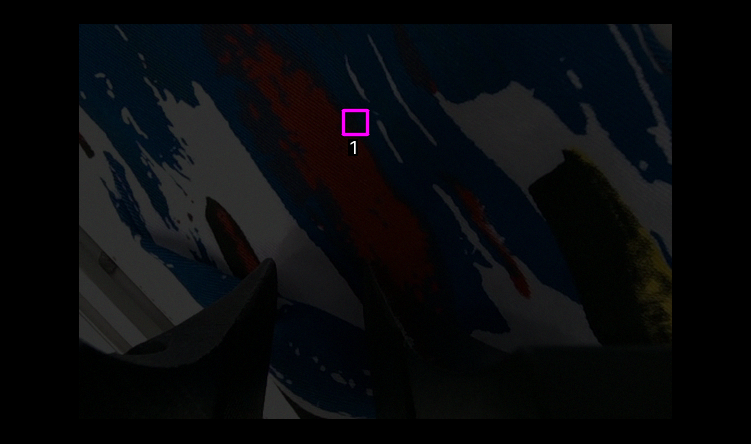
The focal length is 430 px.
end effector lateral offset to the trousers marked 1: 12 mm right
